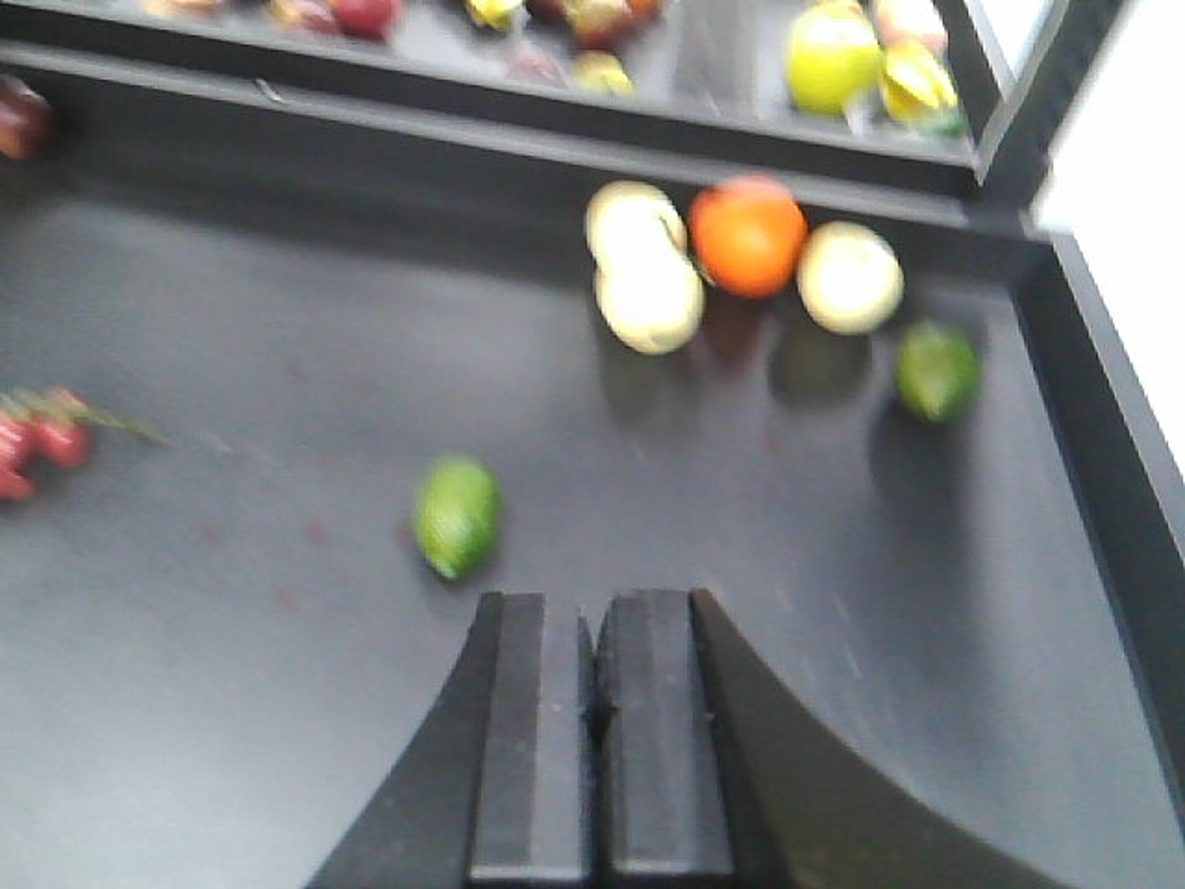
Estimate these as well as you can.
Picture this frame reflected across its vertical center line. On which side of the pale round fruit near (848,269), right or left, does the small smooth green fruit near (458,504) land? right
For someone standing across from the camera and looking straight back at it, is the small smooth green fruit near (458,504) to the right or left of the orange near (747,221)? right
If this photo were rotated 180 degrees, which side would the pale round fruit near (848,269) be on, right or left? left
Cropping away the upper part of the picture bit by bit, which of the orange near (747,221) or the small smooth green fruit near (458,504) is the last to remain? the small smooth green fruit
